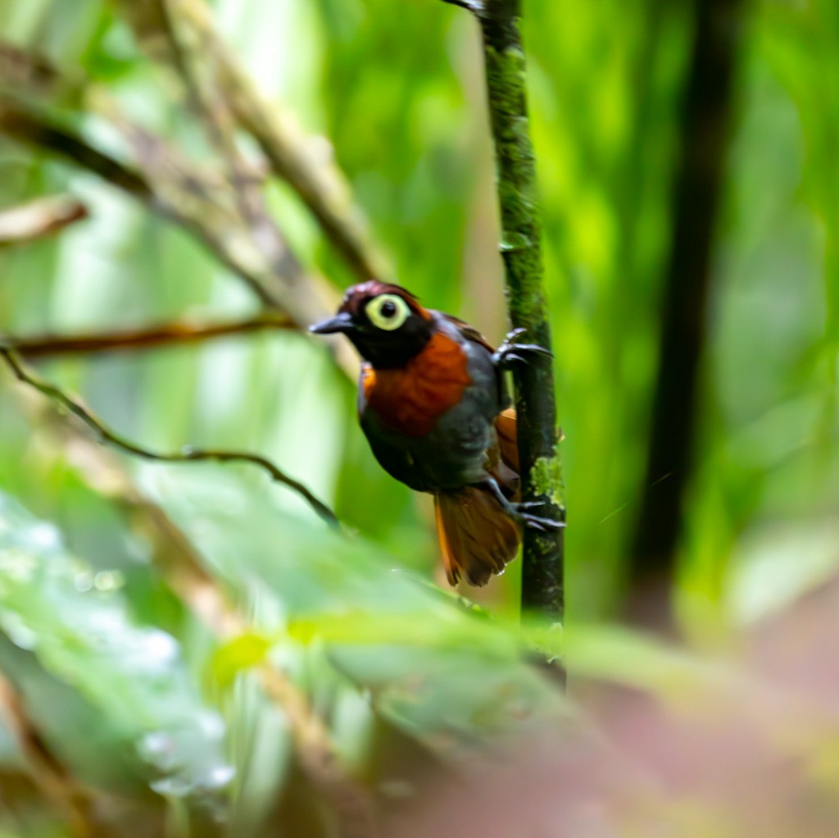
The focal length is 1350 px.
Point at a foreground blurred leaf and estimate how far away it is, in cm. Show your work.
Pixel: (362, 616)
Opposite edges: (144, 471), (533, 723)
Apparent span = sqrt((533 - 144)^2 + (723 - 471)^2) = 463 px
Physical span: about 13.0 cm
Depth = focal length * physical span / apparent span = 1350 * 13.0 / 463 = 37.9 cm
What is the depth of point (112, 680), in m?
0.517
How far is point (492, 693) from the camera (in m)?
0.348
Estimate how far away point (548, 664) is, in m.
0.339
